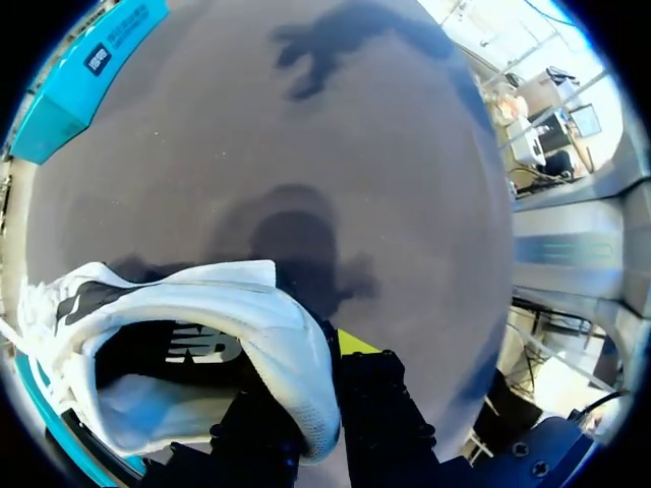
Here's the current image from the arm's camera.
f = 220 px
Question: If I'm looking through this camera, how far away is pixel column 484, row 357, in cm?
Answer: It's about 21.3 cm away.

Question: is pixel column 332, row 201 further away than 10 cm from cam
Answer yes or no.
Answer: Yes

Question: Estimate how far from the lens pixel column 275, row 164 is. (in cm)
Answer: That's 17.5 cm.

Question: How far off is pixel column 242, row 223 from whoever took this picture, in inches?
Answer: It's 6.7 in away.

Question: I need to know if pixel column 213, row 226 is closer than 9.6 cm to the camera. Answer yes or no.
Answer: No

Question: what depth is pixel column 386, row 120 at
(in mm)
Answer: The camera is 190 mm from pixel column 386, row 120.

